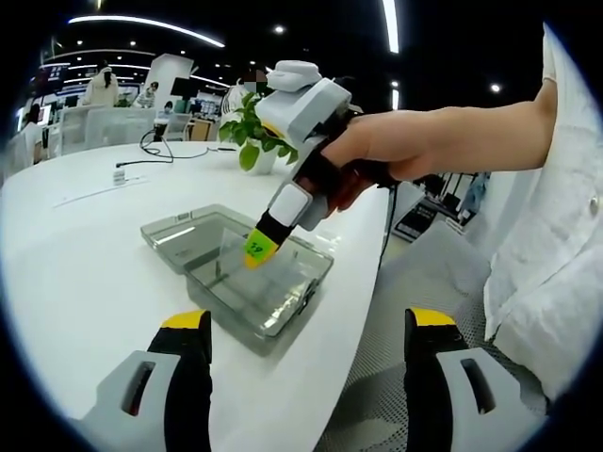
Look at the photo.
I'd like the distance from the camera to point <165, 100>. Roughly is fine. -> 277 centimeters
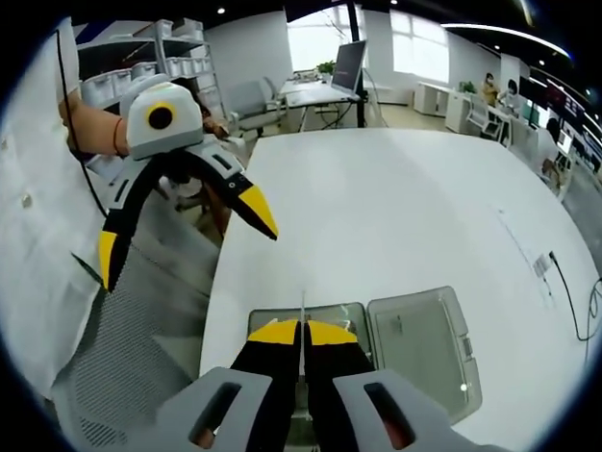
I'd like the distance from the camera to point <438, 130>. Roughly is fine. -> 267 centimeters
